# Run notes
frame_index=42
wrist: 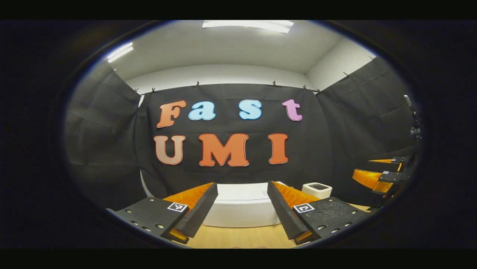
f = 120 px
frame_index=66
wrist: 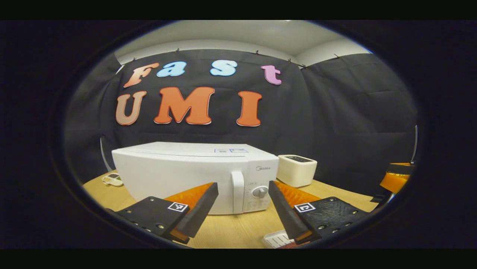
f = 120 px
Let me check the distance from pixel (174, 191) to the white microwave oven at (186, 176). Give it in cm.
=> Just about 5.9 centimeters.
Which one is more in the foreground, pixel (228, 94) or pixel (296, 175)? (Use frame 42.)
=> pixel (296, 175)
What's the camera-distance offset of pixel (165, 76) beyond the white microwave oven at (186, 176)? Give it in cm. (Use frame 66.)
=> 43.7 centimeters farther.
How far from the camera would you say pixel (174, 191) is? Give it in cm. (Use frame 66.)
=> It's 21.0 centimeters away.
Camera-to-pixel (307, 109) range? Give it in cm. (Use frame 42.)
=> I'd say 95.8 centimeters.
